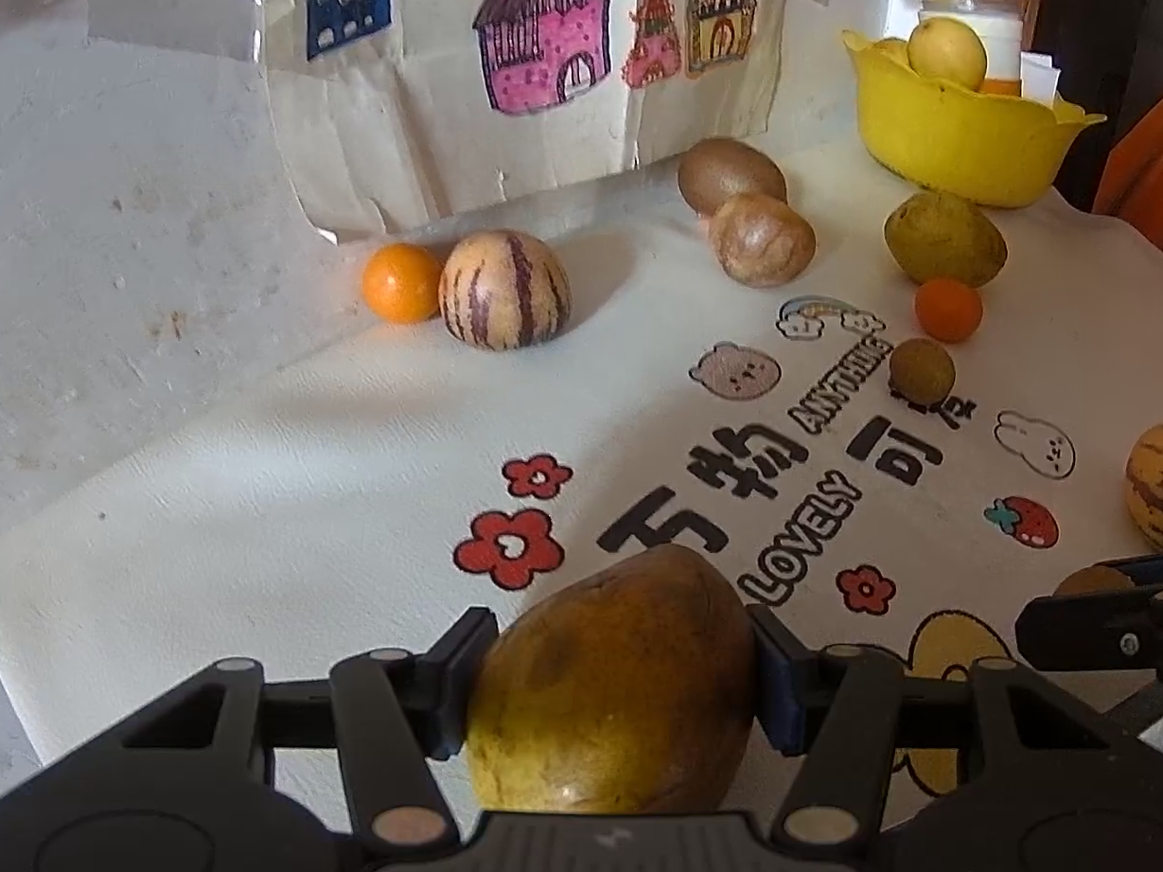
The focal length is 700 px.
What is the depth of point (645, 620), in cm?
11.3
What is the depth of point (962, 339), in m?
0.312
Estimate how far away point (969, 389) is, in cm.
28.6
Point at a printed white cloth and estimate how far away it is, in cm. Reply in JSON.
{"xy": [400, 481], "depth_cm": 22.0}
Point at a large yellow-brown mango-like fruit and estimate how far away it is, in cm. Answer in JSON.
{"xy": [616, 699], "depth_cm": 10.4}
